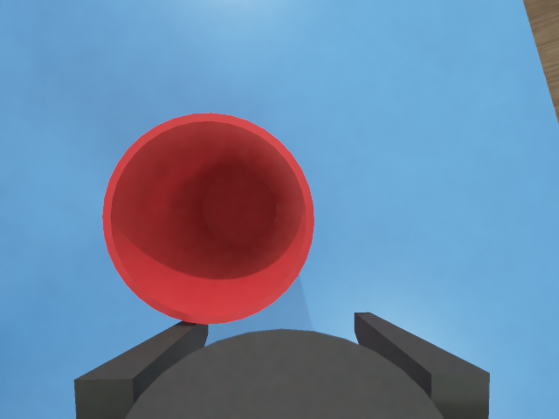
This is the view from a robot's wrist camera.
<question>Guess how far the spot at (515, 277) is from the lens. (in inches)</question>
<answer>approximately 9.3 in</answer>
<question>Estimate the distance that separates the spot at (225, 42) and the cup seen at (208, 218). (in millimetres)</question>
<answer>approximately 116 mm</answer>
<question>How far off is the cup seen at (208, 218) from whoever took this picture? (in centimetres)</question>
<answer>approximately 23.1 cm</answer>
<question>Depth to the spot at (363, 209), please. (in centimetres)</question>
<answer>approximately 23.5 cm</answer>
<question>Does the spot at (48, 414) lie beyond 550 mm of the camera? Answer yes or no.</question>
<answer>no</answer>
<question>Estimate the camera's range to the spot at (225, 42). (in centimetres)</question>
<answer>approximately 23.0 cm</answer>
